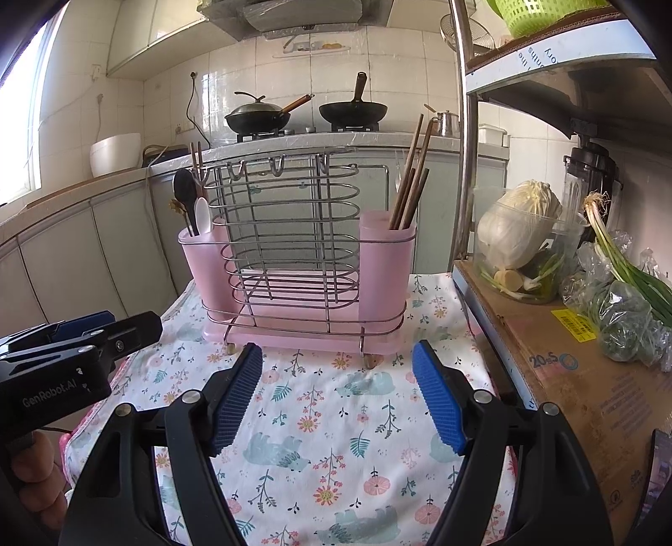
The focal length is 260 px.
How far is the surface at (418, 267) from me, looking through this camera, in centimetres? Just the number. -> 103.6
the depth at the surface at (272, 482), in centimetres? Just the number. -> 17.2
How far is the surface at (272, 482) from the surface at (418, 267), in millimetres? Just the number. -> 975
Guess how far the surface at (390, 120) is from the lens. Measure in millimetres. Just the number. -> 1232
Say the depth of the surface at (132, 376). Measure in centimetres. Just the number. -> 26.2
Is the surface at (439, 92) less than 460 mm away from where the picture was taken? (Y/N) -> N
